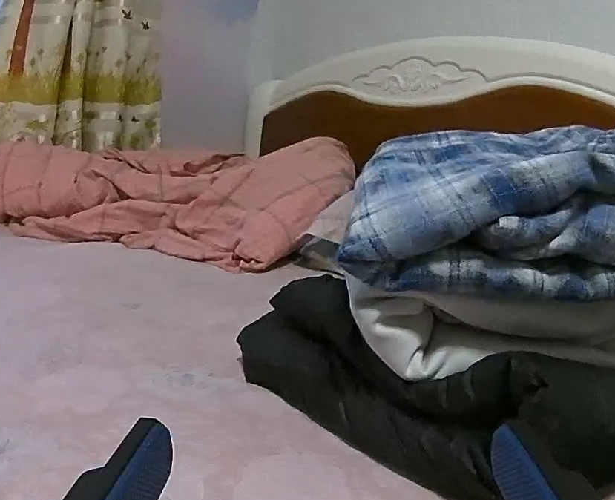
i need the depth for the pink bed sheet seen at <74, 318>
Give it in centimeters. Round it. 45 cm
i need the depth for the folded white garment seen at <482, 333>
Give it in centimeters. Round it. 23 cm
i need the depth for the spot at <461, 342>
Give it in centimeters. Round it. 23 cm
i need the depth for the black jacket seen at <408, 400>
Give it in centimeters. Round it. 23 cm
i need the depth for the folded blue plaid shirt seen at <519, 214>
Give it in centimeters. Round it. 20 cm
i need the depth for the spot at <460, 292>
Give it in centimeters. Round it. 22 cm
